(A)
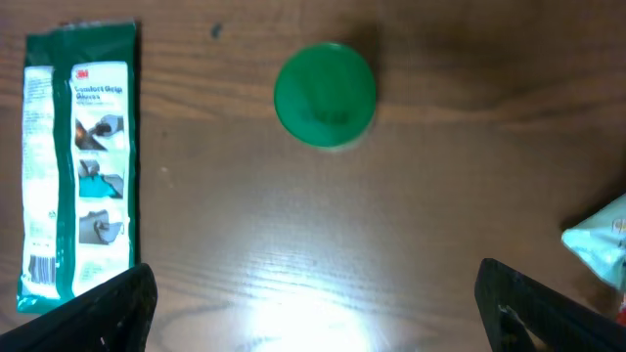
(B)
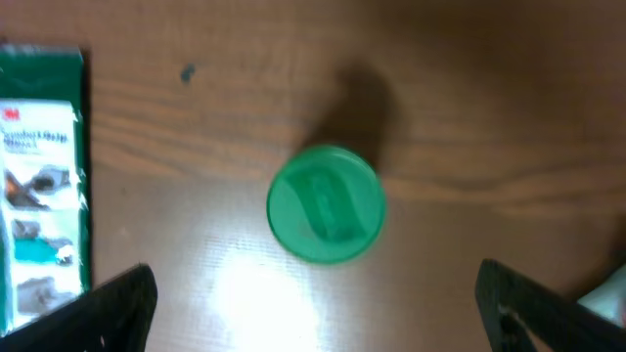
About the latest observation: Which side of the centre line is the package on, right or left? left
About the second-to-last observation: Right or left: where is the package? right
